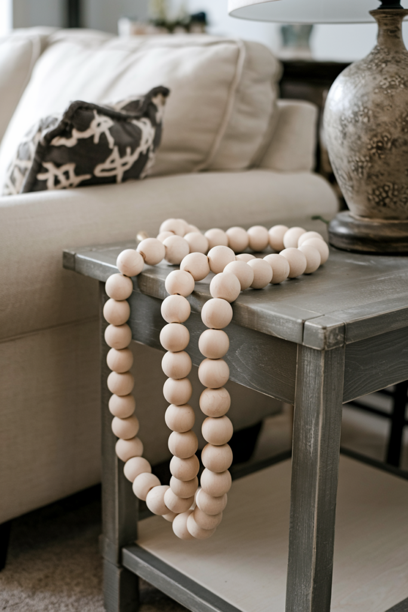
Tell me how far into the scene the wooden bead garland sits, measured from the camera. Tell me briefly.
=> The depth is 119.4 cm.
